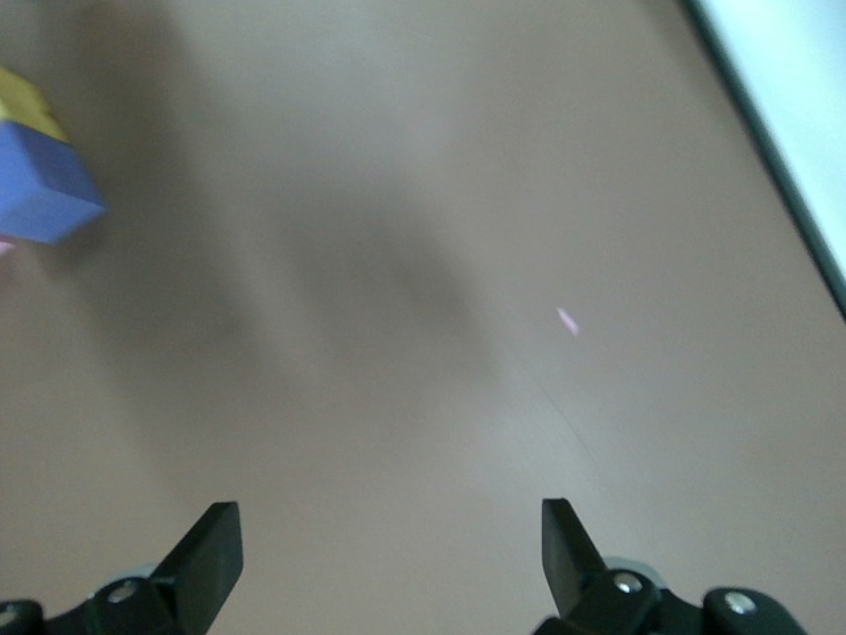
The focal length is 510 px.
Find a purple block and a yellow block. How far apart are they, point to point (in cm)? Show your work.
Purple block: pixel (48, 192), depth ≈ 37.1 cm
Yellow block: pixel (24, 106), depth ≈ 39.7 cm
Gap across the image ≈ 8.2 cm
Depth gap = 39.7 − 37.1 = 2.6 cm
Distance = √(gap across the image² + depth gap²) = √(8.2² + 2.6²) = 8.6 cm
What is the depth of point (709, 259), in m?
0.38
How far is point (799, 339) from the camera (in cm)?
37.7
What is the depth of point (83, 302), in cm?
42.2
